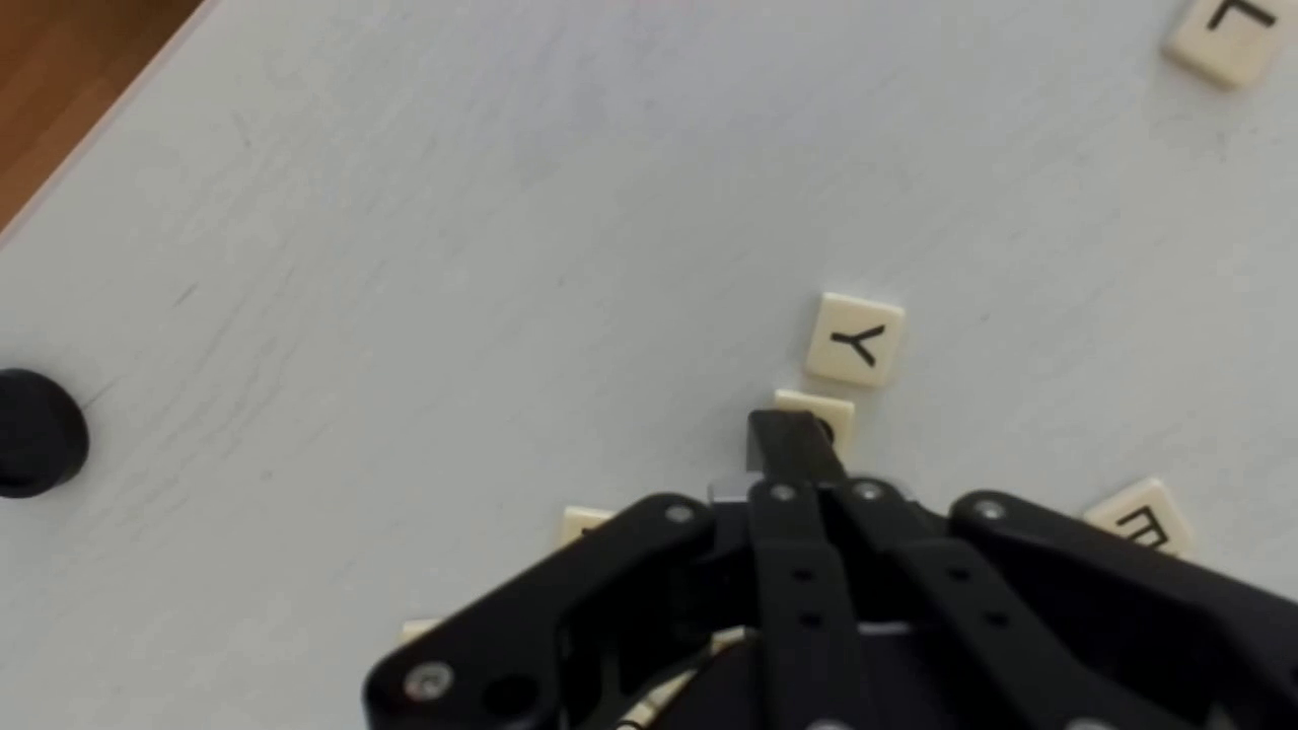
how far away is the tile seen at (858, 325) from the camera in this shot
[m] A rough figure will do.
Answer:
0.17 meters
gripper aperture needed for the tile seen at (858, 325) (m)? A rough figure will do.
Answer:
0.02 meters
distance from camera to the black disc seen at (43, 422) (m)? A rough figure will do.
Answer:
0.18 meters
